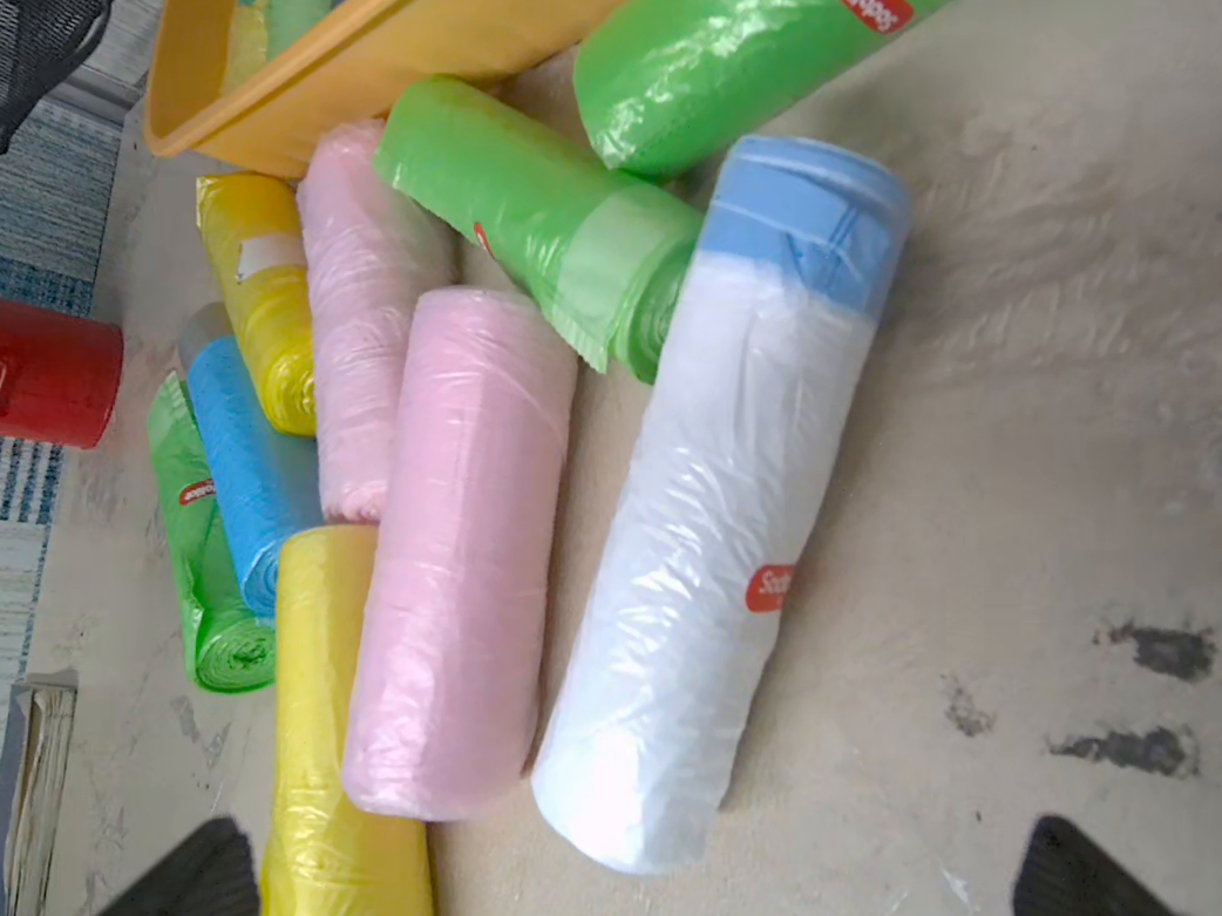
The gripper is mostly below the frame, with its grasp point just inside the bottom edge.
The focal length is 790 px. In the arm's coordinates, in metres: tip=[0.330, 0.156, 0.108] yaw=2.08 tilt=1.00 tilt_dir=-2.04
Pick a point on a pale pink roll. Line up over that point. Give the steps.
Pale pink roll: pixel (454, 606)
Where the gripper would land: (938, 802)
Offset right in the picture ≈ -0.112 m
Offset up in the picture ≈ 0.041 m
Picture right, in the arm's axes = (cos(yaw), sin(yaw)) = (cos(2.08), sin(2.08)) = (-0.487, 0.873)
Picture up, in the arm's axes = (-sin(yaw), cos(yaw)) = (-0.873, -0.487)
Move = offset right · picture right + offset up · picture up = -0.112 · (-0.487, 0.873) + 0.041 · (-0.873, -0.487) = (0.019, -0.118) m
Target = tip + move = (0.330, 0.156) + (0.019, -0.118) = (0.349, 0.038) m
Length of the move = √(0.019² + (-0.118)²) = 0.120 m
Lined up before moving (within 0.02 m)? 0.120 ≥ 0.02, so no
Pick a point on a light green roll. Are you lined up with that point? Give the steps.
Light green roll: pixel (228, 640)
Where the gripper would land: (938, 802)
Offset right in the picture ≈ -0.263 m
Offset up in the picture ≈ 0.038 m
Picture right, in the arm's axes = (cos(yaw), sin(yaw)) = (cos(2.08), sin(2.08)) = (-0.487, 0.873)
Picture up, in the arm's axes = (-sin(yaw), cos(yaw)) = (-0.873, -0.487)
Move = offset right · picture right + offset up · picture up = -0.263 · (-0.487, 0.873) + 0.038 · (-0.873, -0.487) = (0.095, -0.248) m
Target = tip + move = (0.330, 0.156) + (0.095, -0.248) = (0.425, -0.092) m
Length of the move = √(0.095² + (-0.248)²) = 0.266 m
Lined up (within 0.02 m)? 0.266 ≥ 0.02, so no
